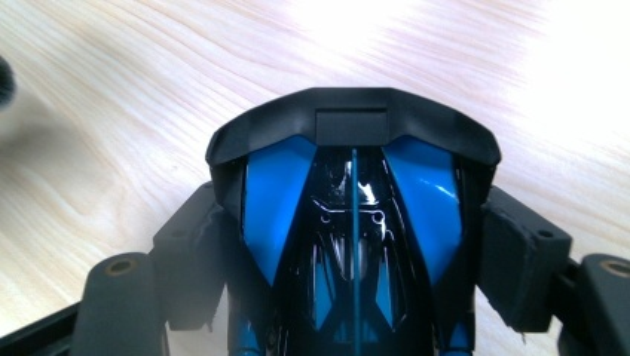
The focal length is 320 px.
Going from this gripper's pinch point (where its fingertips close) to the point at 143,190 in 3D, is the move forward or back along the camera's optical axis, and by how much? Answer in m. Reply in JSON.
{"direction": "forward", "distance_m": 0.064}

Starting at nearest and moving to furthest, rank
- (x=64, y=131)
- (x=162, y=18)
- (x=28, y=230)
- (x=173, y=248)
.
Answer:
1. (x=173, y=248)
2. (x=28, y=230)
3. (x=64, y=131)
4. (x=162, y=18)

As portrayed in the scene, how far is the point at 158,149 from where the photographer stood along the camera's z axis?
18.9 centimetres

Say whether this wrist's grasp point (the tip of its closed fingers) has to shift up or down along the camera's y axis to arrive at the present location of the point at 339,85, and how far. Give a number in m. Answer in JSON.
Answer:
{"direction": "up", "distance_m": 0.064}

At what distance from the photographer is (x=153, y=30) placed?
0.242m

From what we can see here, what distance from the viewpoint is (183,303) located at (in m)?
0.066

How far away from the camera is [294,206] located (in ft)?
0.250

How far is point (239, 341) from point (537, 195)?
0.516ft

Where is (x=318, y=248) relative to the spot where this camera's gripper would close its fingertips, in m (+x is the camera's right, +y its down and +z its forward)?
(-0.008, 0.011, -0.034)

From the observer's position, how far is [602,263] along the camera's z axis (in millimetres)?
61

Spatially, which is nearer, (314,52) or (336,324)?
(336,324)

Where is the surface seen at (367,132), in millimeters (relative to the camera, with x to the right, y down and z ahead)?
(12, -10, 76)

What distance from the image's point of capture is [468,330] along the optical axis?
0.075 m

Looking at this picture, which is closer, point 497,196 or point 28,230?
point 497,196

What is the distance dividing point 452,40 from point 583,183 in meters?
0.116

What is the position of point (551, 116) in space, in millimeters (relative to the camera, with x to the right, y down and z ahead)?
(134, -35, 181)

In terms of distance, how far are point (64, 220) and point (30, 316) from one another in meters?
0.047

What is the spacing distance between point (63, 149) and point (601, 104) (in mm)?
317

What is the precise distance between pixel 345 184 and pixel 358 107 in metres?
0.018

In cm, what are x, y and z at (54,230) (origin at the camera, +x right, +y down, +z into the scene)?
(-13.7, 2.8, 16.9)

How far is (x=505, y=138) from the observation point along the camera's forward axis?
176 mm

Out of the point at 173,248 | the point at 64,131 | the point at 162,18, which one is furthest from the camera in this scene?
the point at 162,18

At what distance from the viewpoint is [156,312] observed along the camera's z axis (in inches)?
2.04

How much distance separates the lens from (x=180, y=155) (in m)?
0.186

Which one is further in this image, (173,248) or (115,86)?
(115,86)

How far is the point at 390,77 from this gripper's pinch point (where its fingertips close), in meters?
0.120

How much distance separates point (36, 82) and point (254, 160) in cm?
24.1
